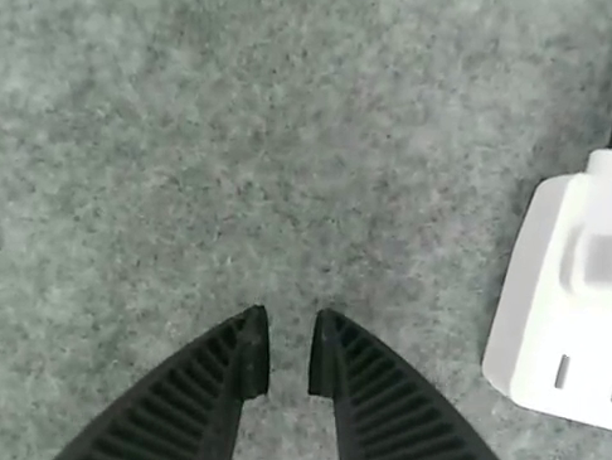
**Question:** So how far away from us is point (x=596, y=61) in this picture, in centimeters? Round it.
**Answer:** 13

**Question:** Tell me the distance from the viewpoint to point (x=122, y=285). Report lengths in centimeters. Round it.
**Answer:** 13

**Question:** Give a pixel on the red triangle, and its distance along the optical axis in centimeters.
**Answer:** can't see any red triangle

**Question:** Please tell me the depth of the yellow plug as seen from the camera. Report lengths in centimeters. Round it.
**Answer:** not in frame

